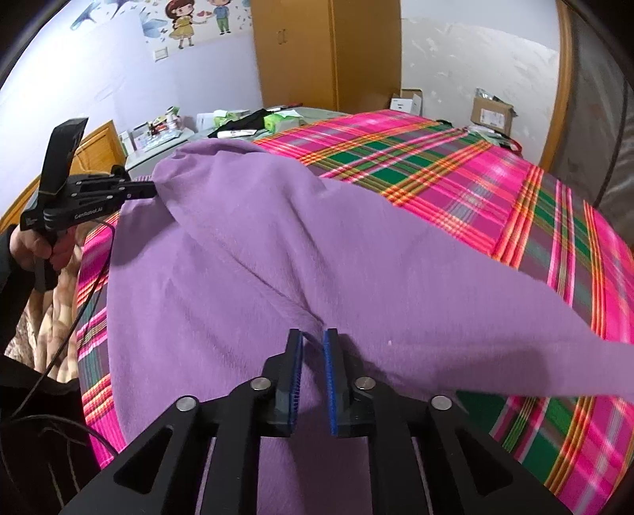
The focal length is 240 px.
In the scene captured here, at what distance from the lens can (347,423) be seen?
63mm

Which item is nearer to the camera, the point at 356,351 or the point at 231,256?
the point at 356,351

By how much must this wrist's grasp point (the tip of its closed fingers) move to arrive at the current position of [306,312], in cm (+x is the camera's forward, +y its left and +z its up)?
(1.0, 0.6, 1.3)

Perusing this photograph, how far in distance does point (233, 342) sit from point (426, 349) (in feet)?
0.362

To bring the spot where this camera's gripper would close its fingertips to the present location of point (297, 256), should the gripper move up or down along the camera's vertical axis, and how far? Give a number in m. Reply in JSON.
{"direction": "up", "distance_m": 0.047}

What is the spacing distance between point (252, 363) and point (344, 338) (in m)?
0.053

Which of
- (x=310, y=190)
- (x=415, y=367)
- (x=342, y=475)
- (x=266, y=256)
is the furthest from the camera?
(x=310, y=190)

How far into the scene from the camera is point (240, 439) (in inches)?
1.99

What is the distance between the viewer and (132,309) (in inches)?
6.34

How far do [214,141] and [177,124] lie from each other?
120.0 centimetres

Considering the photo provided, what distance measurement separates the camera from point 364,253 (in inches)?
6.29

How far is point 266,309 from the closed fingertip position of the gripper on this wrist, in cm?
4.1

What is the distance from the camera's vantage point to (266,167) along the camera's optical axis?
23.0 centimetres

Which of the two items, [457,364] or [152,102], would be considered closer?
[457,364]

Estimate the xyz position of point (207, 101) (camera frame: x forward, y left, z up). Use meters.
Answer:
(1.271, 0.753, 1.181)

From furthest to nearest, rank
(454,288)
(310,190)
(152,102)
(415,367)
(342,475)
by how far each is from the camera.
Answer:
(152,102) → (310,190) → (454,288) → (415,367) → (342,475)

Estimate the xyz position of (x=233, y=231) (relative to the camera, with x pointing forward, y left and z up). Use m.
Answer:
(0.183, 0.064, 0.031)

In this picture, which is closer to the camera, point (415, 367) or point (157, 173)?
point (415, 367)

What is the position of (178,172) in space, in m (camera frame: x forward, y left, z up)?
(0.275, 0.187, 0.134)

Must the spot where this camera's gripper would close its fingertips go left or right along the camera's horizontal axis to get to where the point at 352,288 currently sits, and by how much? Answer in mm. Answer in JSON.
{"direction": "right", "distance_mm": 21}

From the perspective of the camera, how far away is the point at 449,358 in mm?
110

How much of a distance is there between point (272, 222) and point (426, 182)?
20.0 centimetres

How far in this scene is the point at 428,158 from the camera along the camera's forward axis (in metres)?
0.313

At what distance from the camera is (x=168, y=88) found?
40.32 inches

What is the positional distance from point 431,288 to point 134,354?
0.209 m

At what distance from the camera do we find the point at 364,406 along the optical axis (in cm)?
7.0

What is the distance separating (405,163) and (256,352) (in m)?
0.298
